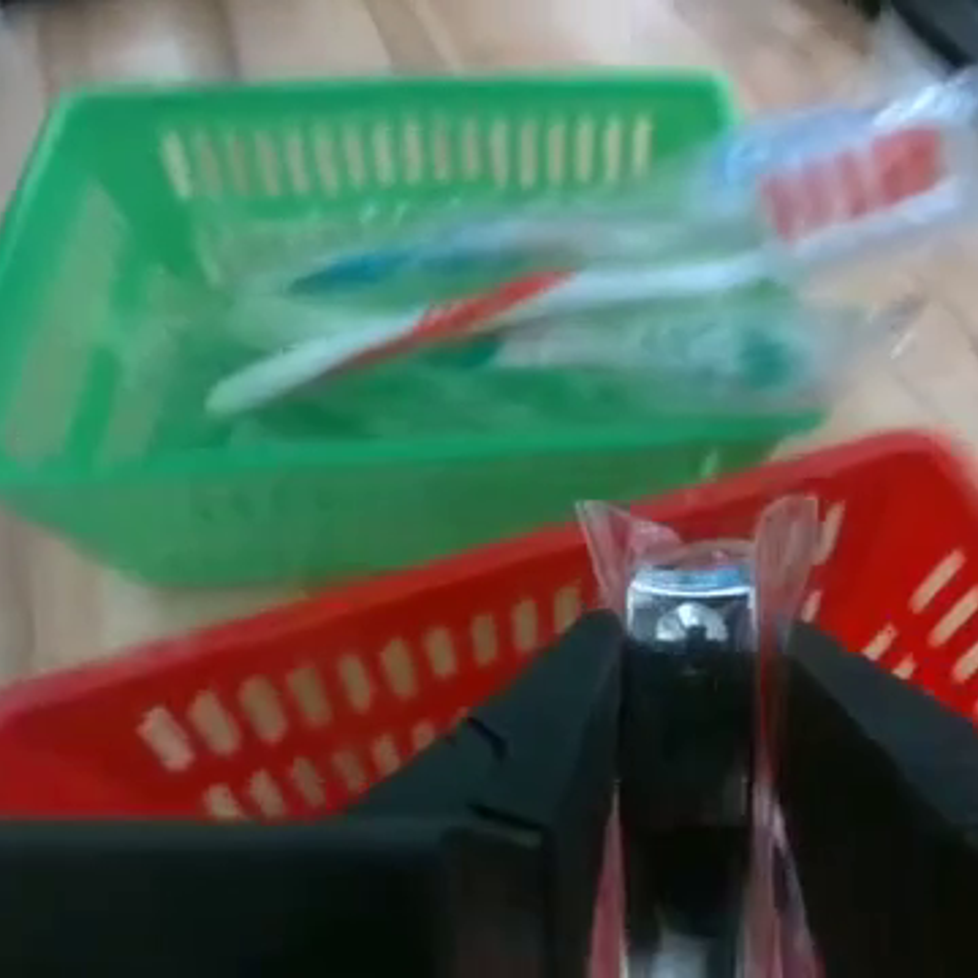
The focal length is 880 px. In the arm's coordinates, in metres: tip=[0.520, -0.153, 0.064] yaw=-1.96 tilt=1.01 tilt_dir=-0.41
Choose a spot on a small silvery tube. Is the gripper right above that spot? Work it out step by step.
Small silvery tube: at (691, 620)
Spot straight below the gripper: (707, 644)
Gap right in the image: about -0.003 m
Gap up in the image: about -0.003 m
Image right, in the arm's axes = (cos(yaw), sin(yaw)) = (cos(-1.96), sin(-1.96)) = (-0.379, -0.925)
Image up, in the arm's axes = (-sin(yaw), cos(yaw)) = (0.925, -0.379)
Move = gap right * image right + gap up * image up = -0.003 * (-0.379, -0.925) + (-0.003) * (0.925, -0.379) = (-0.002, 0.004) m
Target = tip + move = (0.520, -0.153) + (-0.002, 0.004) = (0.518, -0.149) m
Distance to move = sqrt((-0.002)^2 + 0.004^2) = 0.004 m
Lined up (within 0.02 m)? 0.004 < 0.02, so yes
